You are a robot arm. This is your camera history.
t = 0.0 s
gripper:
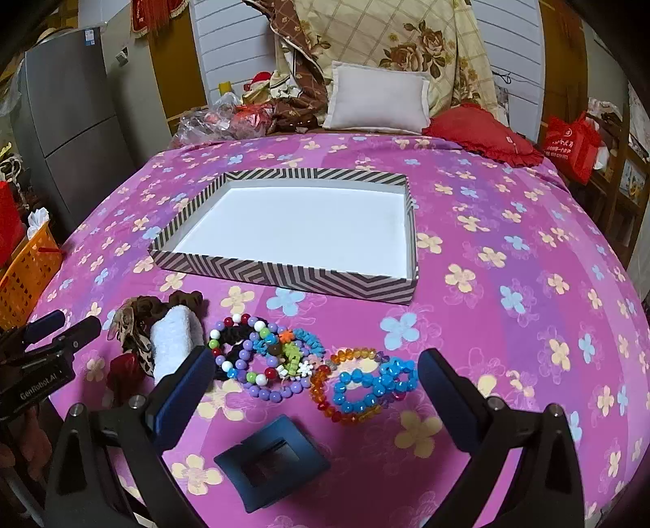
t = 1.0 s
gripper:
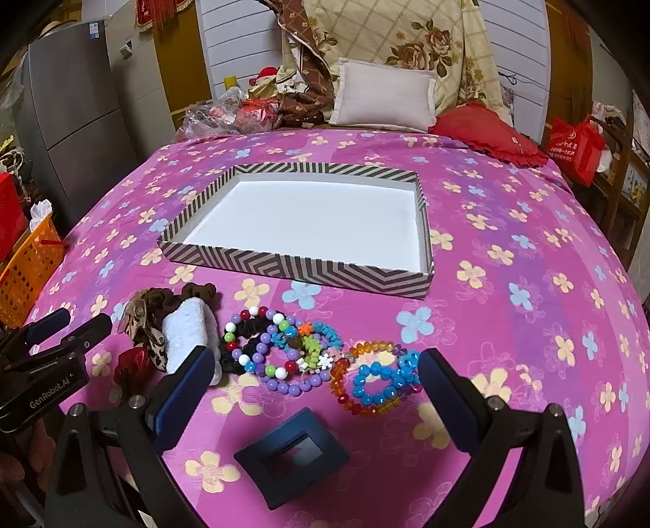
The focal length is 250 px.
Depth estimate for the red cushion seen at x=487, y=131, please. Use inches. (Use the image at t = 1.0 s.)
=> 20.5 inches
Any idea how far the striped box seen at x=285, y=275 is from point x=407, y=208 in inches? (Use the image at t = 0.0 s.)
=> 7.3 inches
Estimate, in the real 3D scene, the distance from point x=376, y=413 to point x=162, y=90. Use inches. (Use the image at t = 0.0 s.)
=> 67.7 inches
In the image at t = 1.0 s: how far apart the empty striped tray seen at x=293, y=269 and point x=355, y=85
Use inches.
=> 36.7 inches
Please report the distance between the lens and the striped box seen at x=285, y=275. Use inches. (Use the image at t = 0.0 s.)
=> 9.4 inches
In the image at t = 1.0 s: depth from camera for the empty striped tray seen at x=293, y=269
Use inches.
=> 9.7 inches
